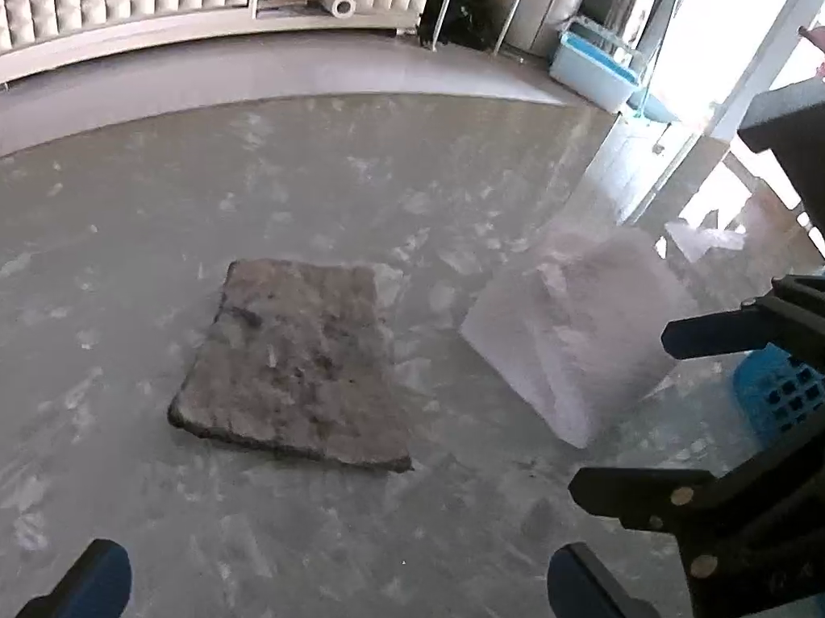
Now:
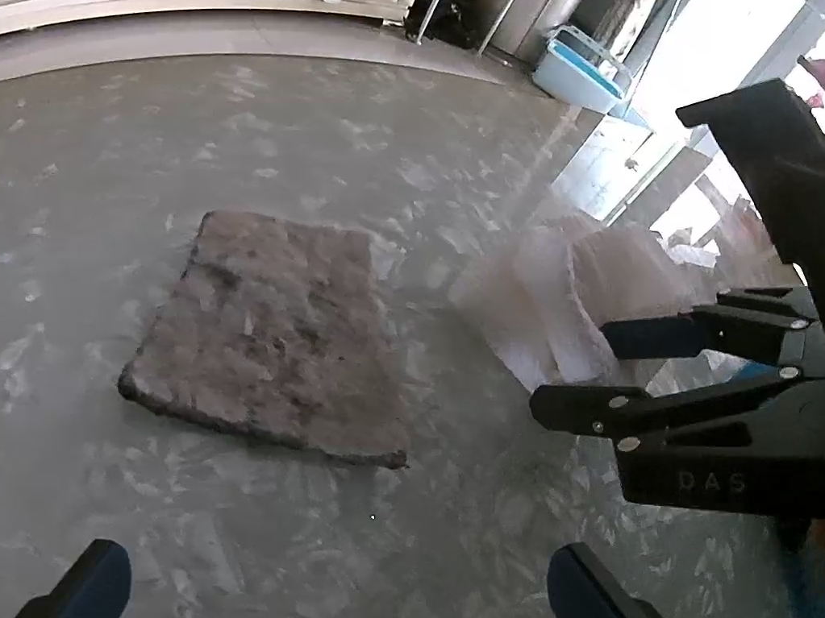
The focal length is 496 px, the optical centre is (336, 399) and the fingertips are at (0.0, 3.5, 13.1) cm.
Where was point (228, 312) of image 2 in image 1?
[255, 348]
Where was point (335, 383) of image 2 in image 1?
[347, 402]
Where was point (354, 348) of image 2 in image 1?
[362, 371]
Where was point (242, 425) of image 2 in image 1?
[269, 442]
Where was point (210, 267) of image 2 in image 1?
[236, 311]
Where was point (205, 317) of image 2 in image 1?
[235, 354]
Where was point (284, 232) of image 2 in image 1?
[298, 273]
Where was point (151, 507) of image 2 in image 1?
[198, 511]
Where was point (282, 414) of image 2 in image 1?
[303, 431]
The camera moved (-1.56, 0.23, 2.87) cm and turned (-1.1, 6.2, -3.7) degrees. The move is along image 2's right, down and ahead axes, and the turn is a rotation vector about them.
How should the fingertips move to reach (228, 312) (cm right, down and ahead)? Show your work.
Same point in image 1: (255, 348)
Lens distortion: small
Without the rotation = (255, 348) rotated by (1.1, -6.2, 3.7) degrees = (202, 330)
Parallax in x = 202 − 228 = -26 px
Pixels from centre = 202 − 336 = -134 px
Depth = (focal length × move right − pixels from centre × move ahead) / parallax = (496 × (-1.56) − (-134) × 2.87) / (-26) = (-773.76 − (-384.58)) / (-26) = -389.18 / (-26) = 15.0 cm
Right of the camera = (x − centre x) × depth / focal length = (228 − 336) × 15.0 / 496 = -3.3 cm
Down from the camera = (y − centre y) × depth / focal length = (312 − 399) × 15.0 / 496 = -2.6 cm
From the fingertips = (right, down, depth) − fingertips = (-3.3, -2.6, 15.0) − (0.0, 3.5, 13.1) = (-3.3, -6.1, 1.9) cm
If I closed now, would that point be between the fingertips? no
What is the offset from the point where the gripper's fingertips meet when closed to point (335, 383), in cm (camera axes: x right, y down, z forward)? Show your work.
Same point in image 1: (347, 402)
Lens distortion: small
Without the rotation = (347, 402) rotated by (1.1, -6.2, 3.7) degrees = (293, 391)
Parallax in x = 293 − 335 = -42 px
Pixels from centre = 293 − 336 = -43 px
Depth = (focal length × move right − pixels from centre × move ahead) / parallax = (496 × (-1.56) − (-43) × 2.87) / (-42) = (-773.76 − (-123.41)) / (-42) = -650.35 / (-42) = 15.5 cm
Right of the camera = (x − centre x) × depth / focal length = (335 − 336) × 15.5 / 496 = 0.0 cm
Down from the camera = (y − centre y) × depth / focal length = (383 − 399) × 15.5 / 496 = -0.5 cm
From the fingertips = (right, down, depth) − fingertips = (0.0, -0.5, 15.5) − (0.0, 3.5, 13.1) = (0.0, -4.0, 2.4) cm
If I closed now, would that point be between the fingertips? no
